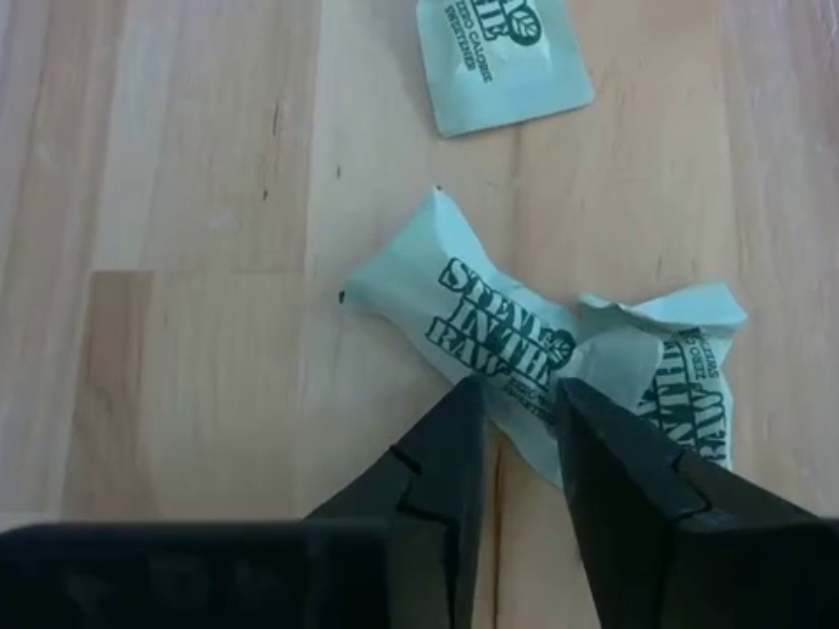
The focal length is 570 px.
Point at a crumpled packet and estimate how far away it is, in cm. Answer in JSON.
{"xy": [500, 332], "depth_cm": 10.6}
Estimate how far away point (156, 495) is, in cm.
10.4
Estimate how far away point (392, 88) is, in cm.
12.0
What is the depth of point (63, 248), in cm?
11.3
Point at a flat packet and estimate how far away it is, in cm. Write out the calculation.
Location: (500, 62)
Opposite edges: (425, 71), (575, 38)
Size in pixels = √((575 - 425)² + (71 - 38)²) = 154 px
Physical size ≈ 3.3 cm
Depth = focal length · physical size / size in pixels = 570 · 3.3 / 154 = 12.2 cm
